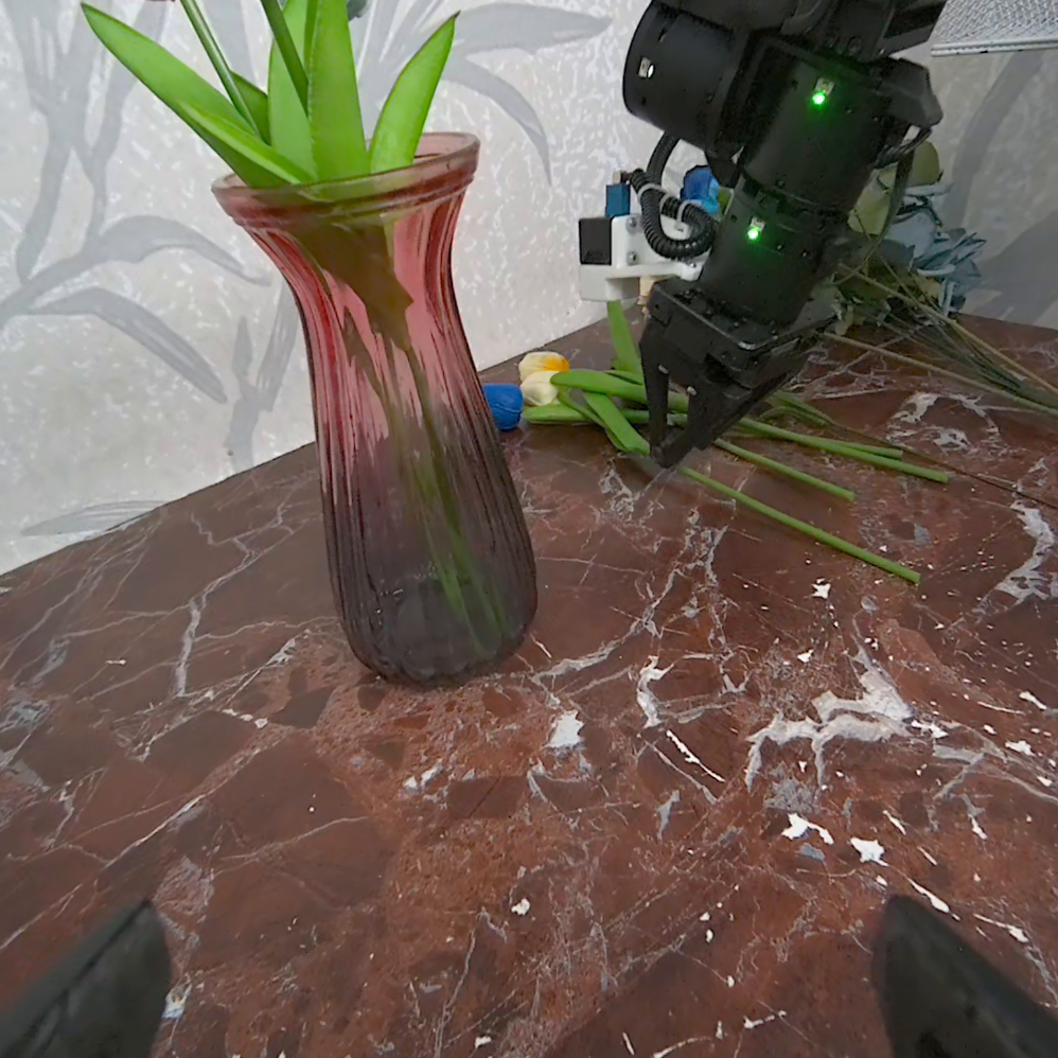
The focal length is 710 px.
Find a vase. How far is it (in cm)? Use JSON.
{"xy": [427, 539], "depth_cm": 31.7}
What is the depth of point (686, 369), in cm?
38.5
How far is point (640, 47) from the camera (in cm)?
34.7
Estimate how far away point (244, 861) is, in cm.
28.9
